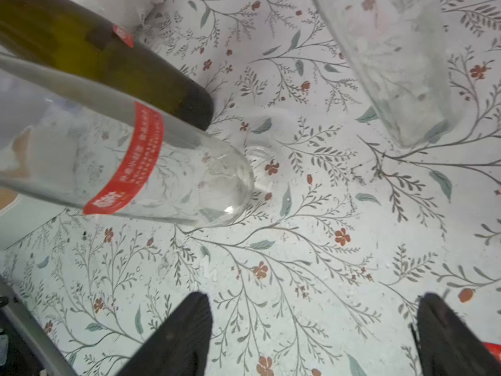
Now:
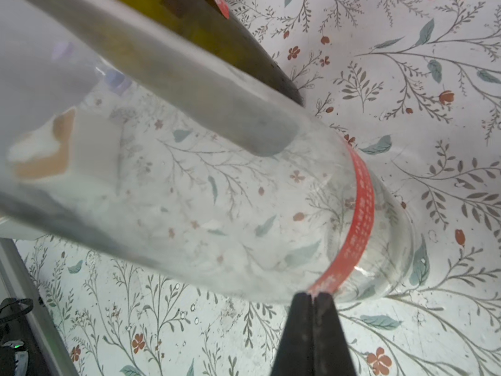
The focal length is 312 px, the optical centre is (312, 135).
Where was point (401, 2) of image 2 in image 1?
[280, 18]
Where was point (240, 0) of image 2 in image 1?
[167, 25]
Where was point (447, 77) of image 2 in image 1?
[306, 71]
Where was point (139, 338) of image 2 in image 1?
[98, 301]
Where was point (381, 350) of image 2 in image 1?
[262, 263]
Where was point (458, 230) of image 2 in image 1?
[308, 175]
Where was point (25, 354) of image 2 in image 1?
[5, 337]
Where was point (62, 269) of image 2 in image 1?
[32, 267]
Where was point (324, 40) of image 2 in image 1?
[228, 52]
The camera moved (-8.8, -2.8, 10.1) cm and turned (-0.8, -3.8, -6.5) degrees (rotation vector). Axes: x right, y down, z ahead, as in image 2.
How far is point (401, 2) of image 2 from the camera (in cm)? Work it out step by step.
Match in image 1: (280, 18)
Lens distortion: small, but non-square pixels can throw off triangulation
Depth by eye ≈ 31.5 cm
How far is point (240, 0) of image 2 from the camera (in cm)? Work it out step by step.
Match in image 1: (167, 25)
Lens distortion: small, but non-square pixels can throw off triangulation
Depth by eye ≈ 44.6 cm
